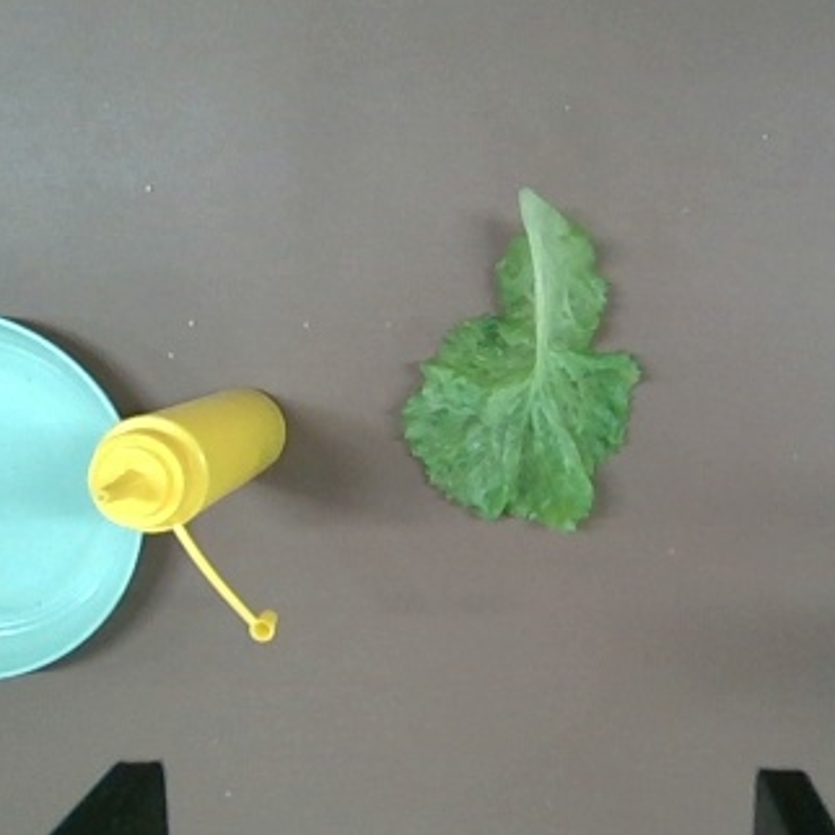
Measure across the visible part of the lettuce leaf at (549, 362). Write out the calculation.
True span ≈ 14.2 cm
Edge pixels: (467, 507), (600, 272)
Span in the image = sqrt((600 - 467)^2 + (507 - 272)^2) = 270 px
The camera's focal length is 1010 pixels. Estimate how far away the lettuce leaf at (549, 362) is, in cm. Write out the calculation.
Depth = focal length * true span / span in the image = 1010 * 14.2 / 270 = 53.1 cm
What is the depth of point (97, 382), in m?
0.506
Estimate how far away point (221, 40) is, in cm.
50.7
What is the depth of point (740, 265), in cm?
52.4
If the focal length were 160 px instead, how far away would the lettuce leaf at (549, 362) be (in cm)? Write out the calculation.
Depth = focal length * true span / span in the image = 160 * 14.2 / 270 = 8.4 cm
